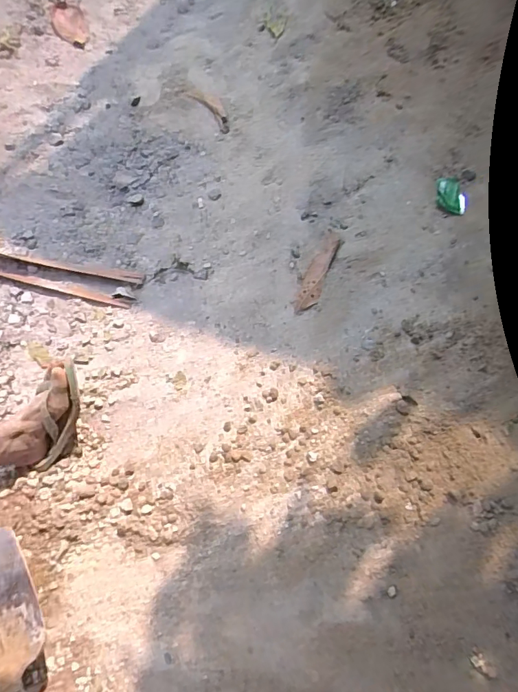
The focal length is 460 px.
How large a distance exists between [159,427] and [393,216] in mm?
736

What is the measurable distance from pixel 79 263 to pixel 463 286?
896 millimetres

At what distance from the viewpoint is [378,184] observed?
116.2cm

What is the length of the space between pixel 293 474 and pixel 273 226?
598 mm

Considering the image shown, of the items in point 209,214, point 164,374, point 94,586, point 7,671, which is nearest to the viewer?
point 7,671

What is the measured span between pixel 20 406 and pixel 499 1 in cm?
172.1

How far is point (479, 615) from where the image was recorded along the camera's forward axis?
0.808m

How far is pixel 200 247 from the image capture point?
1.140 meters

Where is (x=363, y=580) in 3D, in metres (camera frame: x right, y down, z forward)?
(0.191, 0.430, 0.840)

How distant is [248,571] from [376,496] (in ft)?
0.925

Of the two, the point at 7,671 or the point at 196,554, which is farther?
the point at 196,554

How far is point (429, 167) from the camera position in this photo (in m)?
1.161

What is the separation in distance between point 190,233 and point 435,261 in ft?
1.943

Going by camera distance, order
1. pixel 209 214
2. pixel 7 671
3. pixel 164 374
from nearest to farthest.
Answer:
pixel 7 671
pixel 164 374
pixel 209 214

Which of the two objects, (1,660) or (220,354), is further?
(220,354)

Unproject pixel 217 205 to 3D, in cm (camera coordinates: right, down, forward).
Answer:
(-10.7, -36.3, 118.5)

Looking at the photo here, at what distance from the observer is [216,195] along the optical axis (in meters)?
1.196

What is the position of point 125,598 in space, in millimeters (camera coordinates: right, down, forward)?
(-252, 475, 866)

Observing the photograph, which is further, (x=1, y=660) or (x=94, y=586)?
(x=94, y=586)

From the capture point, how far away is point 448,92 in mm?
1278

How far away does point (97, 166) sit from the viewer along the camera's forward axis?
1.228m

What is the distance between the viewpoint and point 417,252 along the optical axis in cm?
105.8

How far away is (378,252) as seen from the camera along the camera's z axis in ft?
3.500
